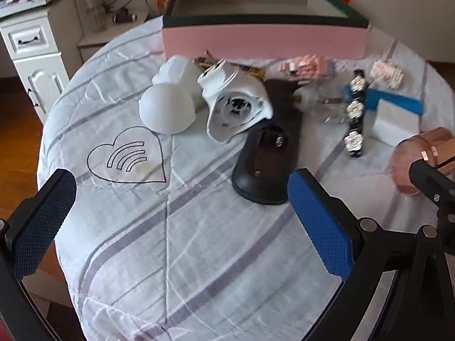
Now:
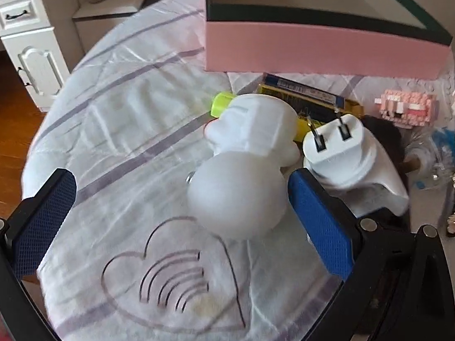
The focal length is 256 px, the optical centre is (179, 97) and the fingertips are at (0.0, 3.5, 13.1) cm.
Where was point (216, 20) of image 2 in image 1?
[170, 27]
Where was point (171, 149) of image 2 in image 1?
[136, 98]
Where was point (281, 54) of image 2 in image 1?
[222, 47]
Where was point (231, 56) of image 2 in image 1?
[183, 50]
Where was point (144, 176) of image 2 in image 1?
[119, 110]
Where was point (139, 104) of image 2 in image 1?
[120, 78]
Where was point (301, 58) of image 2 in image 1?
[239, 49]
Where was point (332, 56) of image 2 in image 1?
[266, 47]
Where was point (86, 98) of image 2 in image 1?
[89, 78]
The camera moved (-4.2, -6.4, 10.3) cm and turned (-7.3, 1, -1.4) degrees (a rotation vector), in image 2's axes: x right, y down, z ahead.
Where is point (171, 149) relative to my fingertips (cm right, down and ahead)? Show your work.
Same point in image 1: (136, 98)
Lens distortion: small
Without the rotation = (136, 98) rotated by (7.3, -1, 1.4) degrees = (131, 64)
Parallax in y = 64 - 149 = -85 px
Pixels from centre = 64 - 97 = -33 px
Depth = (focal length · move down - pixels from centre · move ahead) / parallax = (256 · (-6.4) - (-33) · 10.3) / (-85) = (-1638.4 - (-339.9)) / (-85) = -1298.5 / (-85) = 15.3 cm
Right of the camera = (x - centre x) · depth / focal length = (171 - 179) · 15.3 / 256 = -0.5 cm
Down from the camera = (y - centre y) · depth / focal length = (149 - 97) · 15.3 / 256 = 3.1 cm
From the fingertips = (right, down, depth) - fingertips = (-0.5, 3.1, 15.3) - (0.0, 3.5, 13.1) = (-0.5, -0.4, 2.2) cm
Would closing now pinch that exact spot? no
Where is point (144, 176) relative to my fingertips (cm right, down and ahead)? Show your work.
Same point in image 1: (119, 110)
Lens distortion: small
Without the rotation = (119, 110) rotated by (7.3, -1, 1.4) degrees = (114, 76)
Parallax in y = 76 - 176 = -100 px
Pixels from centre = 76 - 97 = -21 px
Depth = (focal length · move down - pixels from centre · move ahead) / parallax = (256 · (-6.4) - (-21) · 10.3) / (-100) = (-1638.4 - (-216.3)) / (-100) = -1422.1 / (-100) = 14.2 cm
Right of the camera ≈ -2.0 cm
Down from the camera ≈ 4.6 cm
From the fingertips = (right, down, depth) - fingertips = (-2.0, 4.6, 14.2) - (0.0, 3.5, 13.1) = (-2.0, 1.1, 1.1) cm
Would closing now pinch that exact spot? maybe
